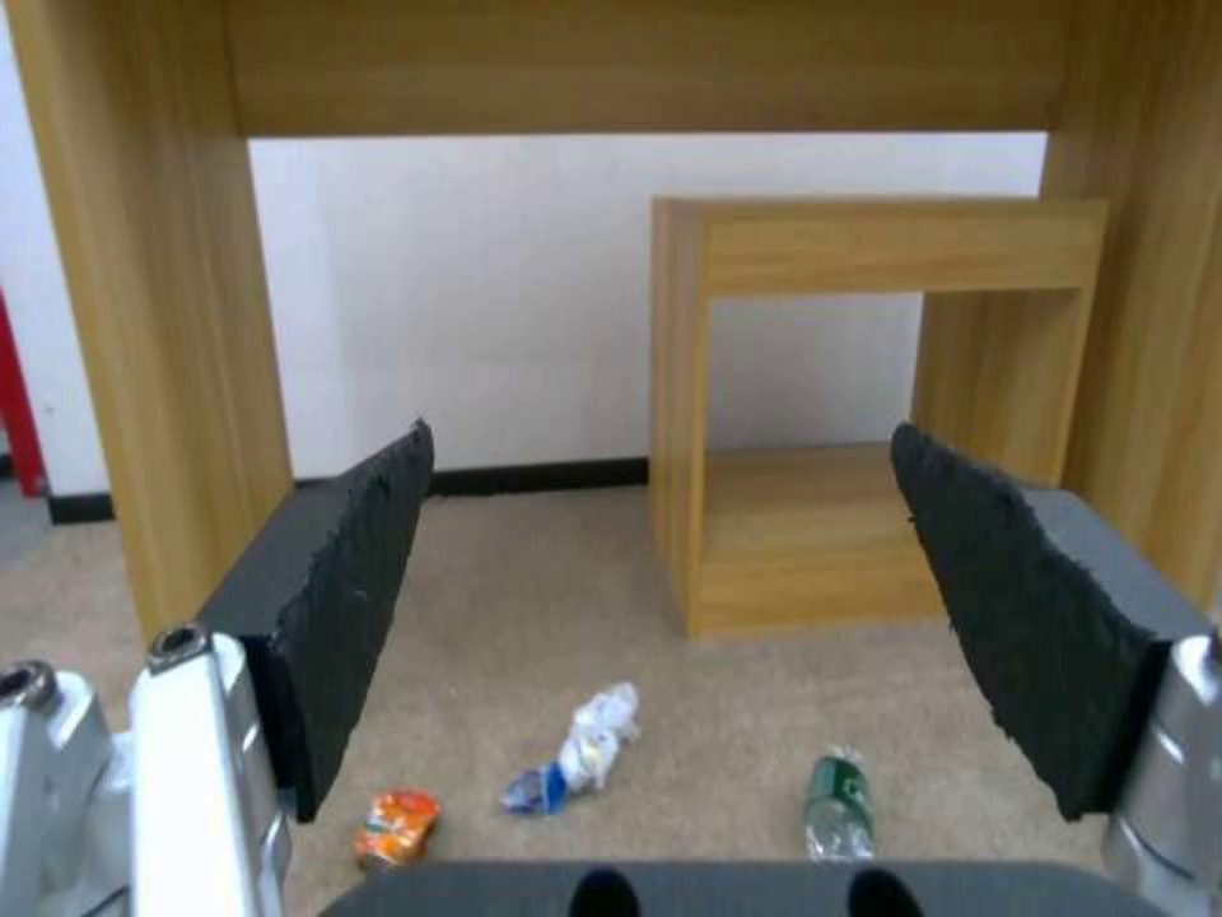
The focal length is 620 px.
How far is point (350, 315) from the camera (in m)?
1.205
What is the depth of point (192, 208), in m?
0.728
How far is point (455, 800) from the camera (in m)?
0.679
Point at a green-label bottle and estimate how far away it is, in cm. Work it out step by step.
Location: (839, 804)
Edges: (803, 806), (869, 804)
Size in pixels = √((869 − 803)² + (806 − 804)²) = 66 px
True size ≈ 6.5 cm
Depth = focal length × true size / size in pixels = 620 × 6.5 / 66 = 61.1 cm
